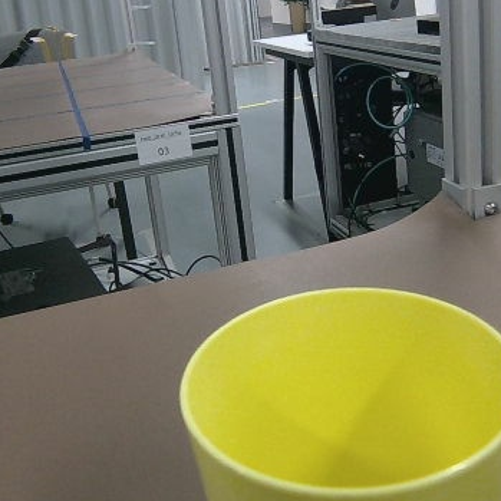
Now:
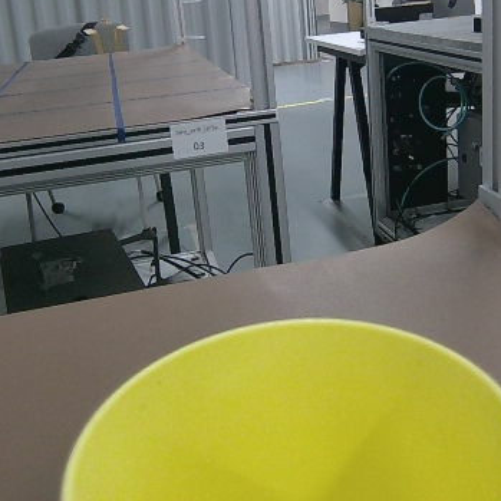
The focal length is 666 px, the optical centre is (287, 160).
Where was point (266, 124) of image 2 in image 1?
[228, 128]
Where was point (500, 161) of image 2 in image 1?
[460, 156]
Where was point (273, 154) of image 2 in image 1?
[236, 157]
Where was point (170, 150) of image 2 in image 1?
[135, 156]
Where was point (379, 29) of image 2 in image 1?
[327, 32]
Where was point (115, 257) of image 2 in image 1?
[76, 265]
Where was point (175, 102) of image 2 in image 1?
[136, 109]
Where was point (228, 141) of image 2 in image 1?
[192, 146]
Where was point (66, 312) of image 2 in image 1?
[77, 309]
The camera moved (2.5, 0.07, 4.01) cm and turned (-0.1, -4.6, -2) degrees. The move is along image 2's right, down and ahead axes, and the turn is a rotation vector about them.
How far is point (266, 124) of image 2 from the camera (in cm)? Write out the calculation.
Same point in image 1: (228, 128)
Lens distortion: small
Without the rotation = (228, 128) rotated by (0.1, 4.6, 2) degrees = (283, 126)
Parallax in x = 283 − 266 = 17 px
Pixels from centre = 283 − 287 = -4 px
Depth = (focal length × move right − pixels from centre × move ahead) ÷ parallax = (666 × 2.5 − (-4) × 4.01) ÷ 17 = (1665 − (-16.04)) ÷ 17 = 1681.04 ÷ 17 = 98.9 cm
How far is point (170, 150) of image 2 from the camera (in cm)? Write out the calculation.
Same point in image 1: (135, 156)
Lens distortion: small
Without the rotation = (135, 156) rotated by (0.1, 4.6, 2) degrees = (191, 151)
Parallax in x = 191 − 170 = 21 px
Pixels from centre = 191 − 287 = -96 px
Depth = (focal length × move right − pixels from centre × move ahead) ÷ parallax = (666 × 2.5 − (-96) × 4.01) ÷ 21 = (1665 − (-384.96)) ÷ 21 = 2049.96 ÷ 21 = 97.6 cm
